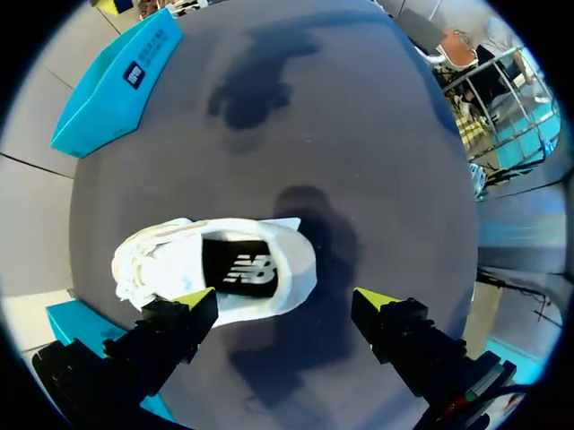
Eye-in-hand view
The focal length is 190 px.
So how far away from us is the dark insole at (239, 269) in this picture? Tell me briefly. Estimated at 18.3 cm.
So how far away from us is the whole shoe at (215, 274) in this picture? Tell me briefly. Estimated at 18.2 cm.
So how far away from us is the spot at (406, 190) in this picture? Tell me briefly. Estimated at 22.3 cm.
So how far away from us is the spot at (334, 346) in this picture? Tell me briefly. Estimated at 21.1 cm.
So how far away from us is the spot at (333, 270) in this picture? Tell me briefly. Estimated at 22.1 cm.
